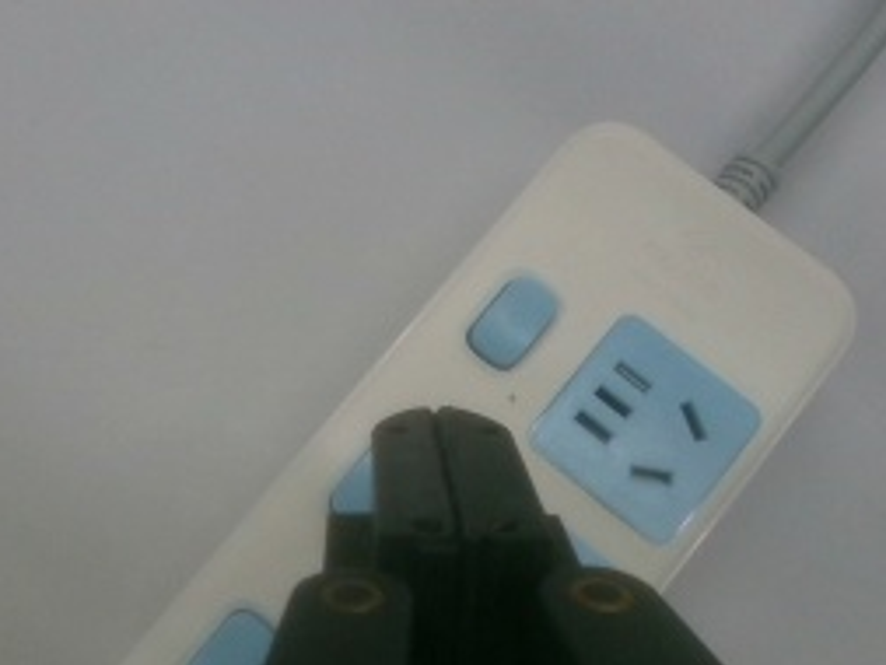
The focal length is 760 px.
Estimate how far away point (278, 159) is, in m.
0.190
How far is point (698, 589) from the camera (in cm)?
17.4
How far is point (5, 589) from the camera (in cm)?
17.5
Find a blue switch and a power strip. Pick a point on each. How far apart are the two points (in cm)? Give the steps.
Blue switch: pixel (520, 313), depth ≈ 15.2 cm
Power strip: pixel (632, 327), depth ≈ 15.2 cm
Offset in the image plane ≈ 2.3 cm
Depth offset = 15.2 − 15.2 = 0.0 cm
Straight-line distance = √(offset in the image plane² + depth offset²) = √(2.3² + 0.0²) = 2.3 cm
